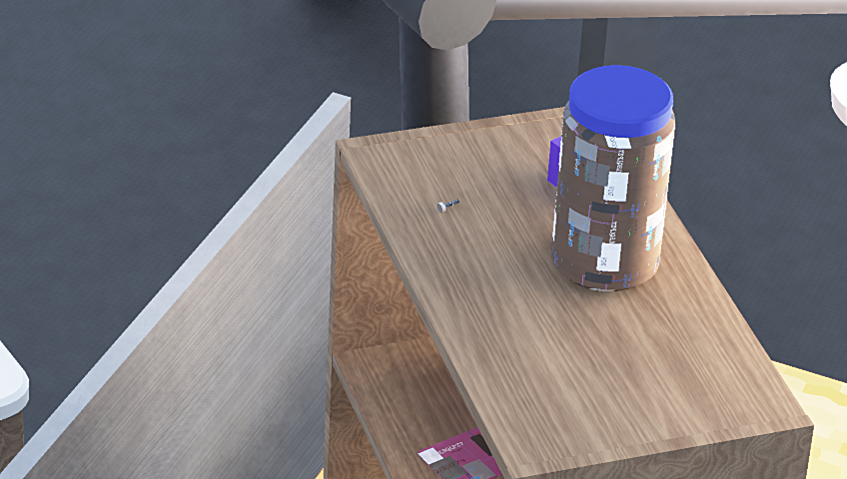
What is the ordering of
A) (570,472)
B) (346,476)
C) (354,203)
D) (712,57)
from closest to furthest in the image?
1. (570,472)
2. (354,203)
3. (346,476)
4. (712,57)

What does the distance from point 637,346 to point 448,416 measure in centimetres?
27.2

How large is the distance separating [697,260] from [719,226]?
234.6 cm

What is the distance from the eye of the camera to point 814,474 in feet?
9.91

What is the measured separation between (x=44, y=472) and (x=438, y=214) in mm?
597

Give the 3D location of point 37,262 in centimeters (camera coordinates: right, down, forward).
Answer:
(-53.7, 3.3, 448.0)

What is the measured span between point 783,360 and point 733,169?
1.484 feet

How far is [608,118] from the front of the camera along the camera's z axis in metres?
2.17

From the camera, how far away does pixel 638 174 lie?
2.19 metres

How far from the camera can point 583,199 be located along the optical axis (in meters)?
2.21

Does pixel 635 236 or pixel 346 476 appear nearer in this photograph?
pixel 635 236

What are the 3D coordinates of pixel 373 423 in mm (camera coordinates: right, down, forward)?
(-38, 139, 2431)

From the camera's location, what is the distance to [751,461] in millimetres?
2150

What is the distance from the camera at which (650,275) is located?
7.421 feet

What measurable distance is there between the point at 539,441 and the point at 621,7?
1.629ft

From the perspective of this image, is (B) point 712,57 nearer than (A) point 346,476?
No

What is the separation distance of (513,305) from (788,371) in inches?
37.58

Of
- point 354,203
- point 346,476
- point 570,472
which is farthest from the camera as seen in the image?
point 346,476

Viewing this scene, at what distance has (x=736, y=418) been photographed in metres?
2.15

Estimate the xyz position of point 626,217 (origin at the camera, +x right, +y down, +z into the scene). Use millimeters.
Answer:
(140, -15, 2214)

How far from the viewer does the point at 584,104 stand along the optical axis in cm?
218.3

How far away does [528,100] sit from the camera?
486.5 centimetres

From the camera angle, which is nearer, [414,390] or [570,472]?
[570,472]
